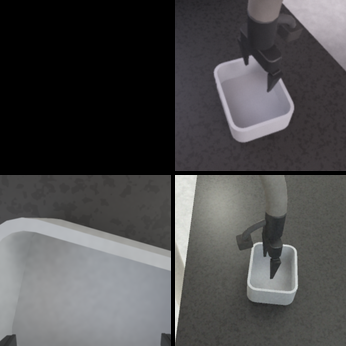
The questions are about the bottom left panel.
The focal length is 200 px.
The left-right offset of the bin seen at (x=83, y=288) with respect to the end effector is 0.2 inches left.
The bin seen at (x=83, y=288) lies ahead of the gripper tips, along the gripper axis, by 2.8 inches.
